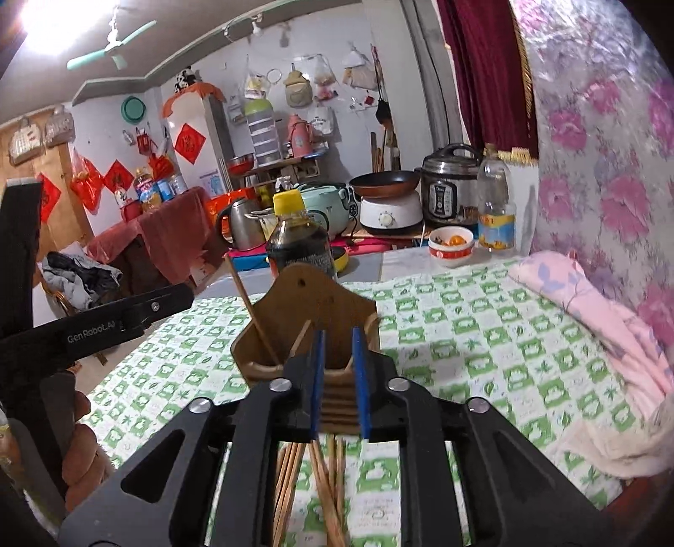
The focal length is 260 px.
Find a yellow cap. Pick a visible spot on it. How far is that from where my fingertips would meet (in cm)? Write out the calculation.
Where the fingertips would meet: pixel (339, 340), depth ≈ 12.9 cm
Yellow cap: pixel (289, 202), depth ≈ 27.0 cm
Ahead = object depth - fingertip depth = 27.0 - 12.9 = 14.1 cm
Right of the fingertips ≈ -5.3 cm
Down from the fingertips ≈ -10.9 cm
Total distance = √(ahead² + right² + down²) = √(14.1² + (-5.3)² + (-10.9)²) = 18.6 cm
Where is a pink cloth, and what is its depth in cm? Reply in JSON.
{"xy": [551, 274], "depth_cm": 37.1}
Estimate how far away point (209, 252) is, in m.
2.065
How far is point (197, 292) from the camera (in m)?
1.881
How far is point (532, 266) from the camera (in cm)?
42.1
